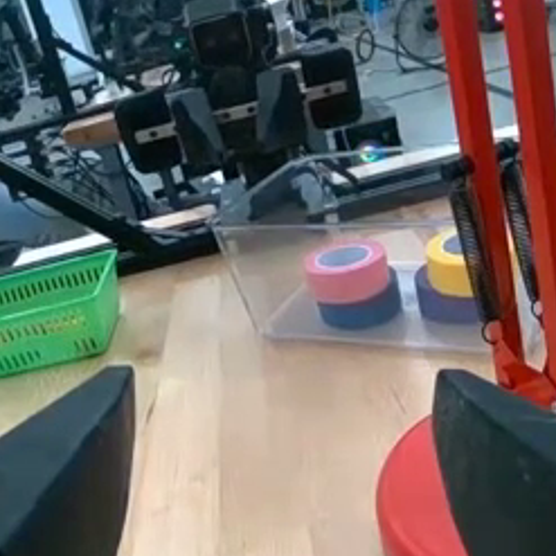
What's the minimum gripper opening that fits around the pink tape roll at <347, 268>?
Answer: 5.8cm.
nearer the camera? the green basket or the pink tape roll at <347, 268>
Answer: The pink tape roll.
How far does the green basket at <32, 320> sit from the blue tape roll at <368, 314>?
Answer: 27.4cm.
